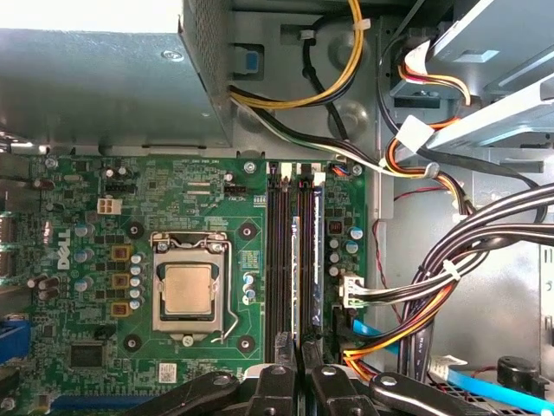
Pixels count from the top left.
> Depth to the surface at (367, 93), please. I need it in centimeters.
24.9
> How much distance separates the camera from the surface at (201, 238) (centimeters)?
22.9
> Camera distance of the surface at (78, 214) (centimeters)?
22.8
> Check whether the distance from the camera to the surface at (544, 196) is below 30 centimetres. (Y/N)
Y
